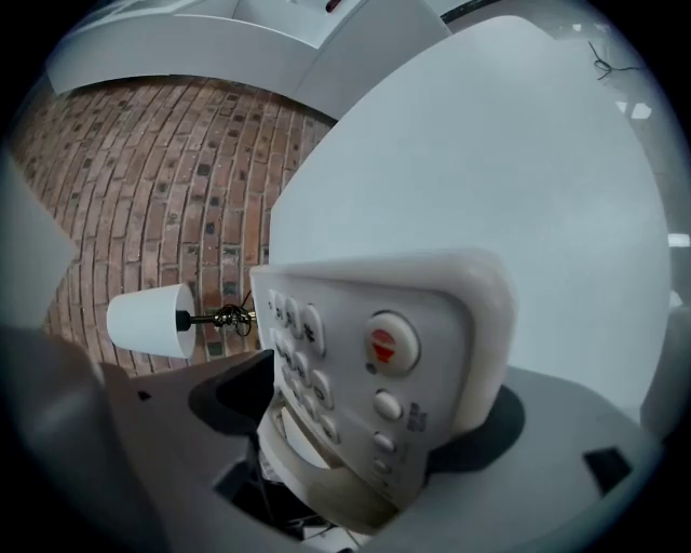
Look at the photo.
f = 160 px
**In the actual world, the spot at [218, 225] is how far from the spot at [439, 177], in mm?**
Looks like 523 mm.

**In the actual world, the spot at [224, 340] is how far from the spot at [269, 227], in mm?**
Looks like 365 mm.

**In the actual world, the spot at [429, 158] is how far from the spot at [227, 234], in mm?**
Looks like 505 mm.

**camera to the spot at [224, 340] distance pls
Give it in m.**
0.380 m or so.

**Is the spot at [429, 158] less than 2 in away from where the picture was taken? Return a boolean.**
false

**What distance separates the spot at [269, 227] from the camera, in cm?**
47.6 cm.

